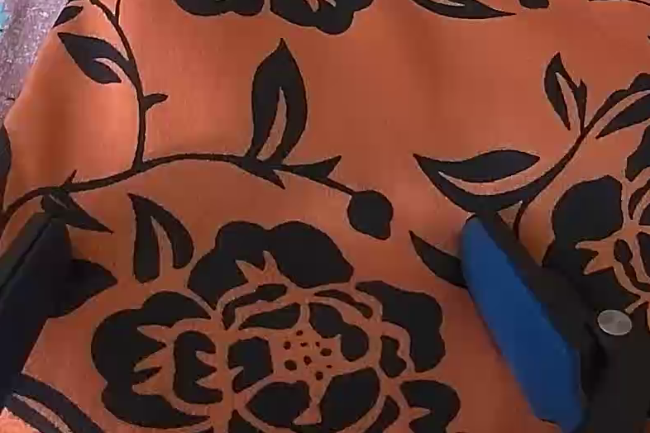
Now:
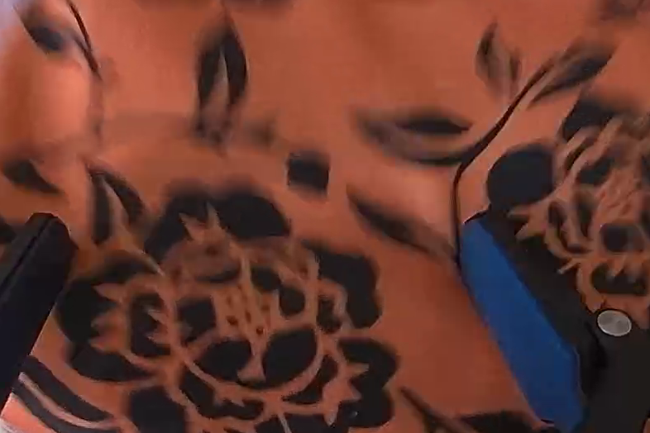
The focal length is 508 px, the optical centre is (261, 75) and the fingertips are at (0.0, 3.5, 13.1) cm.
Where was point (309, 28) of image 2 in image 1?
[368, 56]
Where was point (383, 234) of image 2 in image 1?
[446, 274]
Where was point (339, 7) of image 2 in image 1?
[398, 34]
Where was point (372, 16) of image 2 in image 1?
[433, 44]
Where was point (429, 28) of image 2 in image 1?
[491, 59]
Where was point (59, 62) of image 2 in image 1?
[101, 82]
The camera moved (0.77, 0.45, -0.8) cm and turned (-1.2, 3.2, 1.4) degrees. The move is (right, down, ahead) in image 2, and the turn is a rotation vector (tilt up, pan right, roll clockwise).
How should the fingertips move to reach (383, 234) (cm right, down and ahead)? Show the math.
Match in image 1: (446, 274)
Lens distortion: too large to triangulate
Depth by eye ~ 11.2 cm
Right of the camera ~ 2.8 cm
Down from the camera ~ 3.7 cm
Offset = (right, down, depth) - fingertips = (2.8, 3.7, 11.2) - (0.0, 3.5, 13.1) = (2.8, 0.2, -1.9) cm
Would the fingertips close on that exact spot? maybe
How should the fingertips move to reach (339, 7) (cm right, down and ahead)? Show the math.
Match in image 1: (398, 34)
Lens distortion: too large to triangulate
Depth by eye ~ 14.7 cm
Right of the camera = (x - centre x) * depth / focal length = (339 - 261) * 14.7 / 508 = 2.3 cm
Down from the camera = (y - centre y) * depth / focal length = (7 - 75) * 14.7 / 508 = -2.0 cm
Offset = (right, down, depth) - fingertips = (2.3, -2.0, 14.7) - (0.0, 3.5, 13.1) = (2.3, -5.5, 1.6) cm
Would the fingertips close on that exact spot? no
